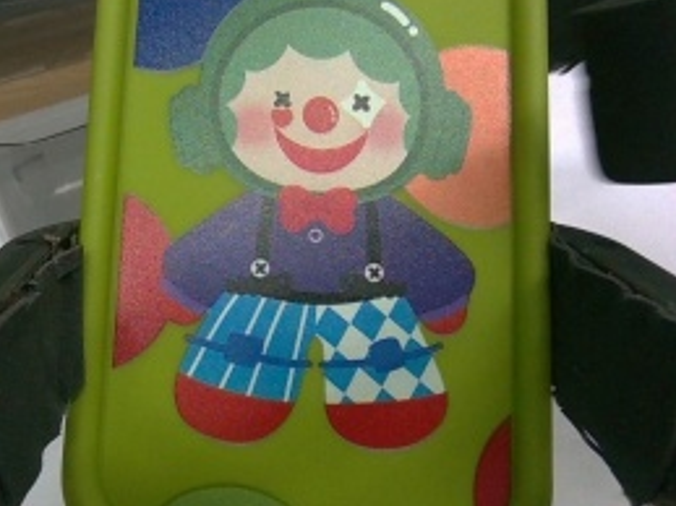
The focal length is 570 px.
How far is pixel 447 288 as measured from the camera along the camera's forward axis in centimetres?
8.9

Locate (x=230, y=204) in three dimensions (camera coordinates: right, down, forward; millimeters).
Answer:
(-17, -8, 87)

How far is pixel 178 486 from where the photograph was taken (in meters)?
0.086

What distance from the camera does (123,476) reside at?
0.280 ft

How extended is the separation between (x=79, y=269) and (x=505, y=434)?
0.069 m

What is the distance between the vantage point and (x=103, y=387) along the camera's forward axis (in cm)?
8.6

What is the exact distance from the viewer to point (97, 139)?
8.4 cm

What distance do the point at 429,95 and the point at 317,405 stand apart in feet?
0.169

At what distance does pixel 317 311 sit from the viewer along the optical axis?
0.287 ft

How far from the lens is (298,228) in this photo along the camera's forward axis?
88 millimetres

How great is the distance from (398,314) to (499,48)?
0.045 metres

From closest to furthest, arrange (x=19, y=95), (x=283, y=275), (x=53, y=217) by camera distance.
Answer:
(x=283, y=275), (x=53, y=217), (x=19, y=95)

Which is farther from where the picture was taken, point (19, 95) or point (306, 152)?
point (19, 95)

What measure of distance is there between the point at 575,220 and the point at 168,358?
0.923 ft

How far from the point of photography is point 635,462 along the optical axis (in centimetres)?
7.2

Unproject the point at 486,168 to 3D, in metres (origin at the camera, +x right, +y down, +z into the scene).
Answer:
(0.022, -0.013, 0.092)

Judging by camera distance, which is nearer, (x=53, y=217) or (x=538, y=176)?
(x=538, y=176)

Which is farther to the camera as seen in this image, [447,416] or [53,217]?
[53,217]

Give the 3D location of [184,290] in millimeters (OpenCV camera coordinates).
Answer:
(-24, 6, 86)

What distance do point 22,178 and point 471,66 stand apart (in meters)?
0.153

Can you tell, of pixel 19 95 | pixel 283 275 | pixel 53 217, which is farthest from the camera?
pixel 19 95

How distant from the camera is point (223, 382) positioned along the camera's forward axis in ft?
0.284
